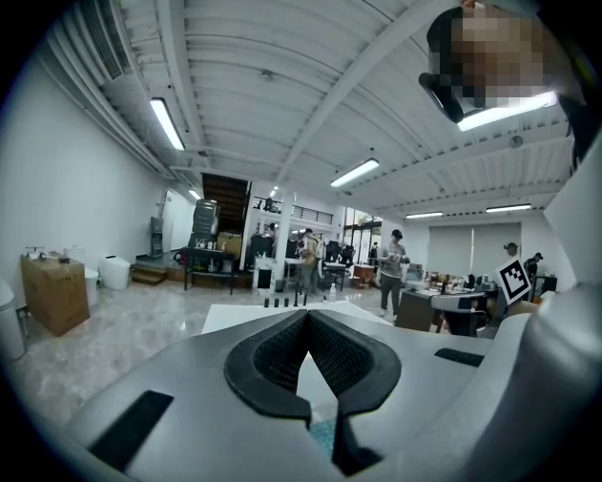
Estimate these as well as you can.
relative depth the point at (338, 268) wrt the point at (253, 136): 1.9 m
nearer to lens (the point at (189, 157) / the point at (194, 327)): the point at (194, 327)
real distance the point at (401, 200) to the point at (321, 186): 2.4 m
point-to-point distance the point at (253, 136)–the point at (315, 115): 1.2 m
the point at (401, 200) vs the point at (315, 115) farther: the point at (401, 200)
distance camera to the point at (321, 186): 3.8 m
